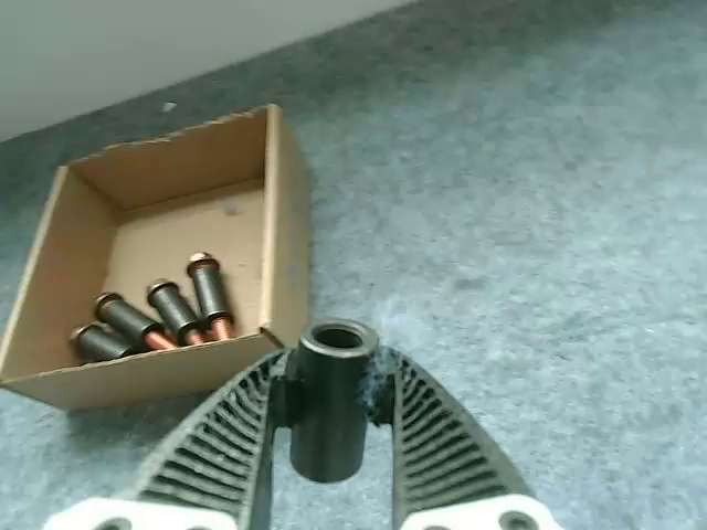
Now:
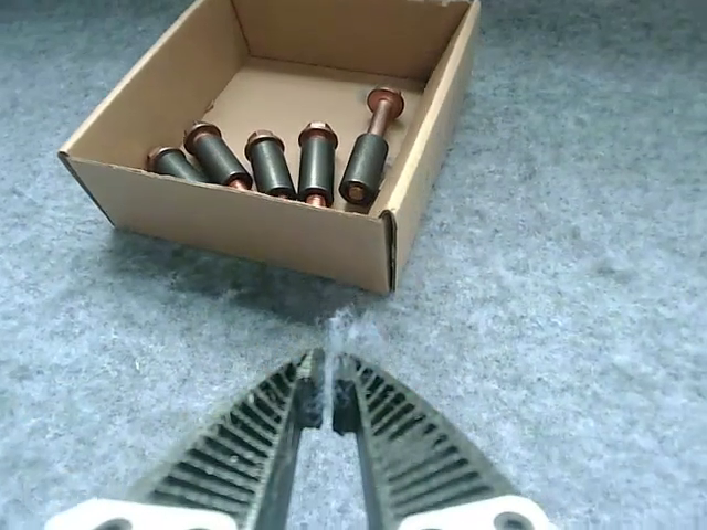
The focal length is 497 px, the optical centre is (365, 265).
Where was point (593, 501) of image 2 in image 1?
hidden
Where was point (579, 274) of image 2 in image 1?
[444, 295]
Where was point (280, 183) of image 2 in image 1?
[185, 321]
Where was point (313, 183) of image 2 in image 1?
[211, 310]
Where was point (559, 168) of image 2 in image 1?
[401, 208]
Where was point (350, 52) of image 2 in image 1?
[203, 175]
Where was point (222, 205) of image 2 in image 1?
[142, 369]
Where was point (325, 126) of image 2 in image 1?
[203, 255]
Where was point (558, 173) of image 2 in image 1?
[401, 213]
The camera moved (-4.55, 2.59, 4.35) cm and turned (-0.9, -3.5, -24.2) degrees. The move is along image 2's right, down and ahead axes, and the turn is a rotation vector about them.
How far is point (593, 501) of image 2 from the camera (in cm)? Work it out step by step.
Same point in image 1: hidden, so can't triangulate
Estimated depth ≈ 16.6 cm
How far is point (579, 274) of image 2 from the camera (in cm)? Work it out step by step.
Same point in image 1: (444, 295)
Lens distortion: small
Without the rotation = (444, 295) rotated by (0.9, 3.5, 24.2) degrees = (457, 324)
Shift in x = 457 - 579 = -122 px
Pixels from centre = 457 - 365 = 92 px
Depth = (focal length · move right - pixels from centre · move ahead) / shift = (497 · (-4.55) - 92 · 4.35) / (-122) = (-2261.35 - 400.2) / (-122) = -2661.55 / (-122) = 21.8 cm
